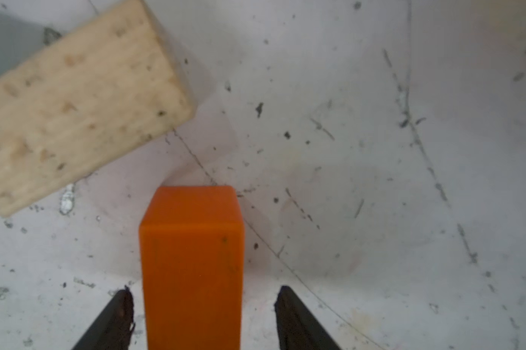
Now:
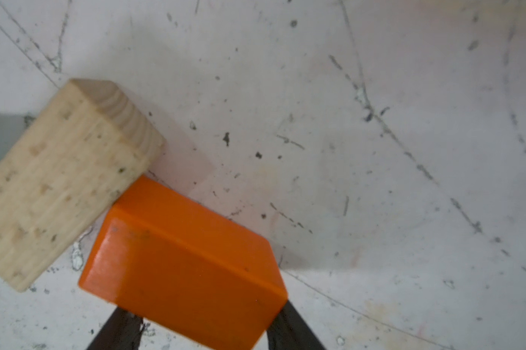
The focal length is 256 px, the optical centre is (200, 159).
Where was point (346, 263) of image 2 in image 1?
[344, 266]
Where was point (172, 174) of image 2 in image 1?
[193, 133]
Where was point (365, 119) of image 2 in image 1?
[400, 124]
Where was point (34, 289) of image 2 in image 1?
[10, 225]
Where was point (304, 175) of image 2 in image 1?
[327, 167]
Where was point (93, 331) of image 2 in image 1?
[66, 287]
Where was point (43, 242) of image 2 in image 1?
[47, 168]
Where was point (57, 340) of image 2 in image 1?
[22, 287]
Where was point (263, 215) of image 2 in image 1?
[276, 200]
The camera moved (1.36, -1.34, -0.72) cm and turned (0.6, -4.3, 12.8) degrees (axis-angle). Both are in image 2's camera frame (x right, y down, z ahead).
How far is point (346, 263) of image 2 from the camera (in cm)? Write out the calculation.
Same point in image 1: (344, 266)
Lens distortion: small, but non-square pixels can throw off triangulation
Depth ≈ 10.8 cm
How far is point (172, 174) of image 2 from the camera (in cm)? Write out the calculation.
Same point in image 1: (193, 133)
Lens distortion: small
With the camera's turn undone = (193, 133) rotated by (-0.6, 4.3, -12.8) degrees = (207, 136)
Shift in y = 136 - 174 = -38 px
Pixels from centre = 136 - 159 = -23 px
Depth = (focal length × move down - pixels from centre × move ahead) / shift = (256 × (-1.34) - (-23) × (-0.72)) / (-38) = (-343.04 - 16.56) / (-38) = -359.6 / (-38) = 9.5 cm
